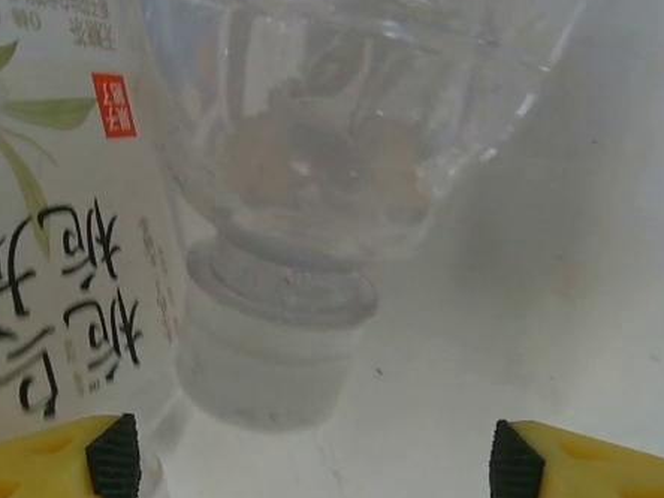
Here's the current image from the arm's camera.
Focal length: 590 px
### Lining up with the bottle at [356, 36] — what's the left/right and up/down move for the gripper in centimeters? Number only. Use signs: + is right and up.
(+0.7, +5.7)

### how far till the fingertips are even with the bottle at [356, 36]
Measure in centimeters. Number only.
4.3

